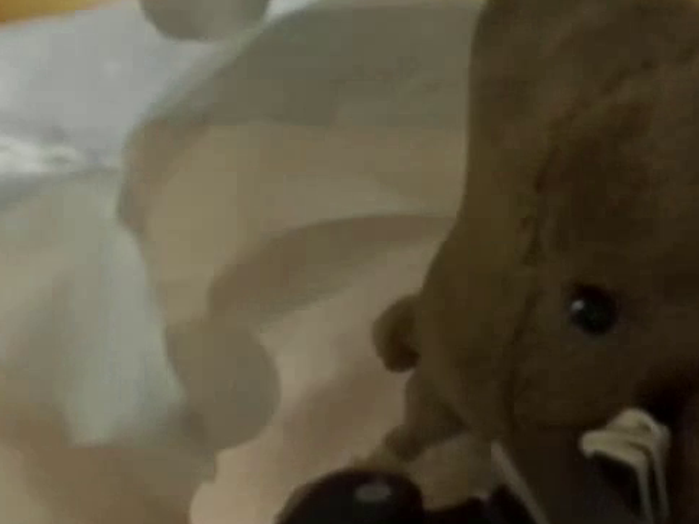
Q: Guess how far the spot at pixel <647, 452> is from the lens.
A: The spot at pixel <647, 452> appears at a camera distance of 12.8cm.
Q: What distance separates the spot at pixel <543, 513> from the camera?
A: The spot at pixel <543, 513> sits 10.8cm from the camera.
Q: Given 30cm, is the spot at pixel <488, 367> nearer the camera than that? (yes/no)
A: yes
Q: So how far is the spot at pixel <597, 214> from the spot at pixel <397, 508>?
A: The spot at pixel <397, 508> lies at a distance from the spot at pixel <597, 214> of about 4.1cm.
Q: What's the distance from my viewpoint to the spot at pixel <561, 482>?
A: Seen from the camera, the spot at pixel <561, 482> lies at a depth of 11.4cm.
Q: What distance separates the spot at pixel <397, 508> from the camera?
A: The z-distance from the camera to the spot at pixel <397, 508> is 11.6cm.
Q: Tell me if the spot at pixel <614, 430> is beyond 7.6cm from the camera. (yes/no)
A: yes
